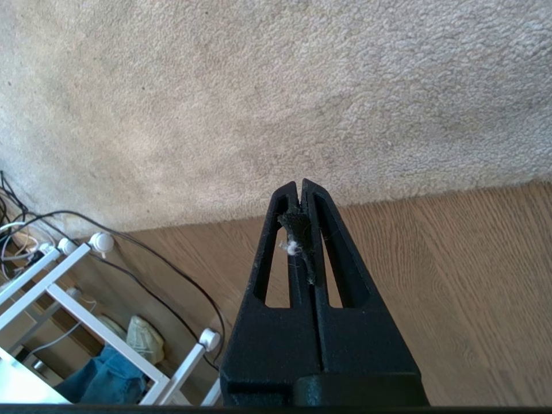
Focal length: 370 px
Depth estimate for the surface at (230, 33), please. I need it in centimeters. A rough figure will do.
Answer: ~34 centimeters.
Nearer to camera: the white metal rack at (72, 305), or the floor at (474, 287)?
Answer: The floor.
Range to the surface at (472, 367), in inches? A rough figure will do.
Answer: ~19 inches.
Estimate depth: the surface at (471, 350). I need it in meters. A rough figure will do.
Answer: ~0.47 meters.
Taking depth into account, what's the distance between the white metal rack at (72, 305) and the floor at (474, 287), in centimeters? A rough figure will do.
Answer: ~75 centimeters.
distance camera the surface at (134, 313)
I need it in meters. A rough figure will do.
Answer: ~1.20 meters.
